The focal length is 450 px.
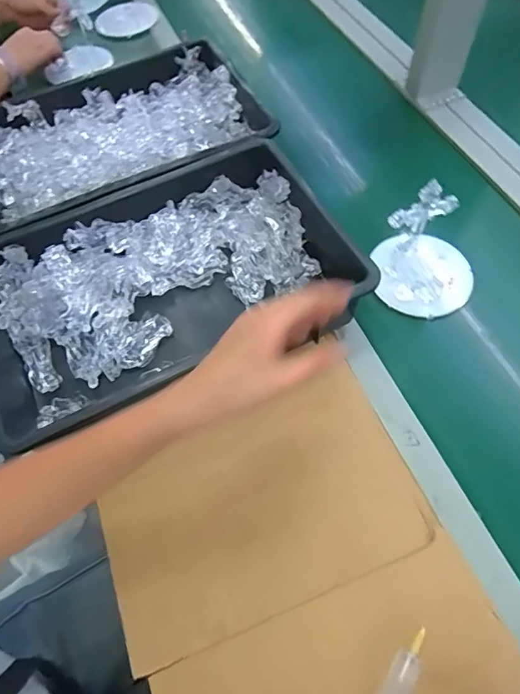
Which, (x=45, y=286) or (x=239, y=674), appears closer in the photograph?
(x=239, y=674)

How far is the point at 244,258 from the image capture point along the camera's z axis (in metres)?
0.584

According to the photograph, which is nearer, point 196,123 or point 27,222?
point 27,222

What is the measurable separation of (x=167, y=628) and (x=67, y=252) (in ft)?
1.378

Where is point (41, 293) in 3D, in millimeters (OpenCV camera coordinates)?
(-252, -63, 511)

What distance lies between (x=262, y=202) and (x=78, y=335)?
28.5cm

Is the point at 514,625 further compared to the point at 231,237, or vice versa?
the point at 231,237

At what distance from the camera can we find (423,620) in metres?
0.409

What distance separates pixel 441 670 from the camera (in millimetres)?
392

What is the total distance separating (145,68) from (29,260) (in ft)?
1.251

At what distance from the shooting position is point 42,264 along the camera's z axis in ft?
1.705

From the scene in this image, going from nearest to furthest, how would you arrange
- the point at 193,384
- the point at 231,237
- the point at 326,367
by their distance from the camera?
1. the point at 193,384
2. the point at 326,367
3. the point at 231,237

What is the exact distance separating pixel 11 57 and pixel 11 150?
24.1 centimetres

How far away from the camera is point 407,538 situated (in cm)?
43.9

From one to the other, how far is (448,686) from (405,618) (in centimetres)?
5.4

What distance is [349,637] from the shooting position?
1.334 ft

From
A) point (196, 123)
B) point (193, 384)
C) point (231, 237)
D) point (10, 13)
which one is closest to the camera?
point (193, 384)

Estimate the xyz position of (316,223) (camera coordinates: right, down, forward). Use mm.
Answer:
(69, -153, 556)

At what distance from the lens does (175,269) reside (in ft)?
1.875

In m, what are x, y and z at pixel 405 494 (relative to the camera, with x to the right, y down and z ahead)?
(0.144, 0.146, 0.461)

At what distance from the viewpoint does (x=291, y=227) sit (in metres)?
0.573

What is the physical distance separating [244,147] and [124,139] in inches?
6.26

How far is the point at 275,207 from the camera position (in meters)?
0.576
